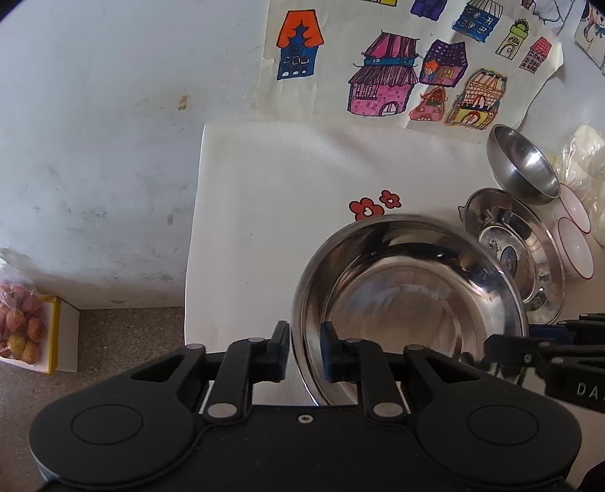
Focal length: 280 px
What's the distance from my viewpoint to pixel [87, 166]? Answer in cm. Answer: 28.0 cm.
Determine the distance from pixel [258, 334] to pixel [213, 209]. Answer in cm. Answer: 11.2 cm.
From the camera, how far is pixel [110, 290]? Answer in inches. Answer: 25.1 in.
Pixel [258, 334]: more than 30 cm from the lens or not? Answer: No.
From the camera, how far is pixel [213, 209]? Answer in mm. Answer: 228 mm.
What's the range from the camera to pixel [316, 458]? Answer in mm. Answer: 46 mm.
